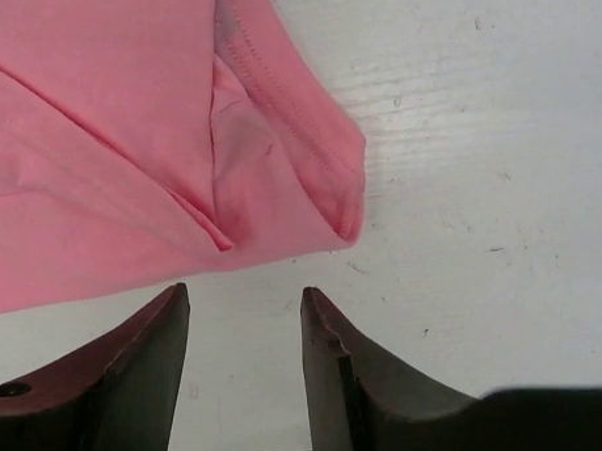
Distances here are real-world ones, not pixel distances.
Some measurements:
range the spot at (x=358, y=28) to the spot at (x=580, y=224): 14 cm
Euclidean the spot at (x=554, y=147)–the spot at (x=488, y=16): 6 cm
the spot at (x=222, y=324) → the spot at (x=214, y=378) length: 4 cm
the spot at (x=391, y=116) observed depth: 22 cm
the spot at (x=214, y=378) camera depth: 28 cm
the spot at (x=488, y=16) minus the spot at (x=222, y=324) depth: -6 cm
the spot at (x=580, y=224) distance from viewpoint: 24 cm
